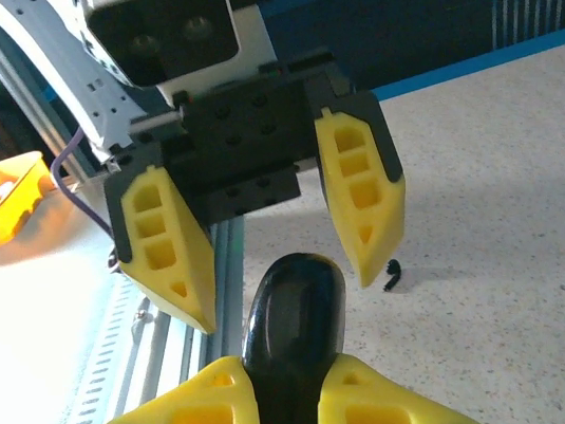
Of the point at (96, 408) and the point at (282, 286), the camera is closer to the point at (282, 286).
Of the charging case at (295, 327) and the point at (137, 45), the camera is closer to the charging case at (295, 327).
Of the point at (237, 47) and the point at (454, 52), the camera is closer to the point at (237, 47).
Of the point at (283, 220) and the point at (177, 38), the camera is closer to the point at (177, 38).
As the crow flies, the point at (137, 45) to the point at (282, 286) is nine centimetres.
